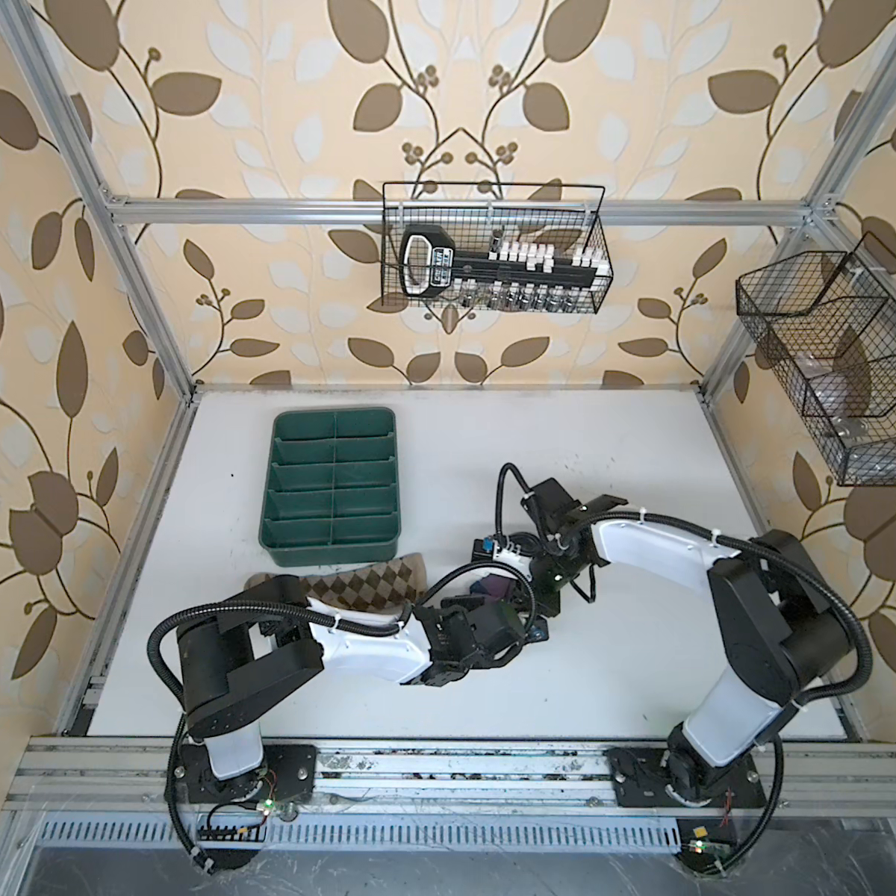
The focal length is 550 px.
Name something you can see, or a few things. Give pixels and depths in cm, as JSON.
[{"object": "green plastic divided tray", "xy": [331, 495], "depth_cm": 97.2}, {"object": "black white tool in basket", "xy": [528, 275], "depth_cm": 84.2}, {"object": "aluminium base rail", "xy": [555, 797], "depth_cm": 74.2}]
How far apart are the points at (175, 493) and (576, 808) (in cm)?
84.7
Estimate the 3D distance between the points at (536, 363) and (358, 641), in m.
0.846
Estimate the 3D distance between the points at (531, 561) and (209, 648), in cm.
49.0
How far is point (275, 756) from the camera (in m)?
0.760
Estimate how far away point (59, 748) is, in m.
0.788
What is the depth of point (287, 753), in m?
0.763
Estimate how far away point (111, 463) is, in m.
0.992
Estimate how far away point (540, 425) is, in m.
1.204
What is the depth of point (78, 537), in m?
0.889
